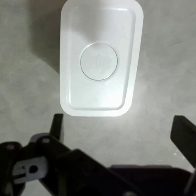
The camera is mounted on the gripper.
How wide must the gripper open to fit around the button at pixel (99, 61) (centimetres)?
5

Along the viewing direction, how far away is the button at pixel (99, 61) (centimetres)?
27

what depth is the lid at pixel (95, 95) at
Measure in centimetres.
28

